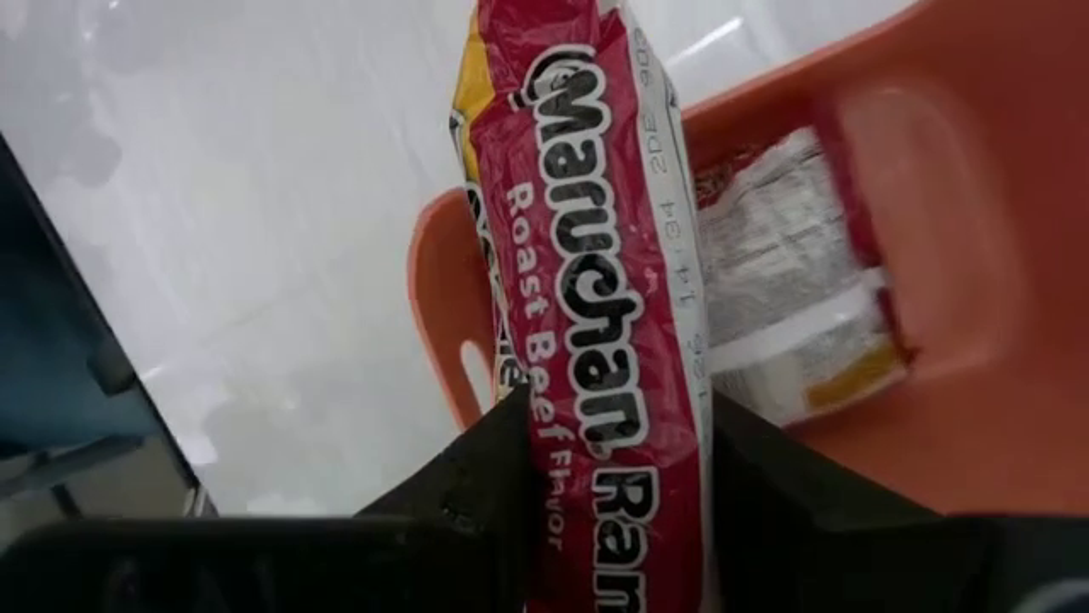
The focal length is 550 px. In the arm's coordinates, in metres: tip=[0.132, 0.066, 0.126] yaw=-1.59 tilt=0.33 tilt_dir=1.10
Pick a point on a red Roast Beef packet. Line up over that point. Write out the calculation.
Red Roast Beef packet: pixel (587, 341)
Where the gripper would land: (598, 403)
Gap right in the image: about 0.005 m
Gap up in the image: about 0.021 m
Image right, in the arm's axes = (cos(yaw), sin(yaw)) = (cos(-1.59), sin(-1.59)) = (-0.019, -1.000)
Image up, in the arm's axes = (-sin(yaw), cos(yaw)) = (1.000, -0.019)
Move = gap right * image right + gap up * image up = 0.005 * (-0.019, -1.000) + 0.021 * (1.000, -0.019) = (0.021, -0.005) m
New position = tip + move = (0.132, 0.066) + (0.021, -0.005) = (0.153, 0.061) m
Length of the move = sqrt(0.021^2 + (-0.005)^2) = 0.022 m
Already lined up (within 0.02 m)? 0.022 >= 0.02, so no
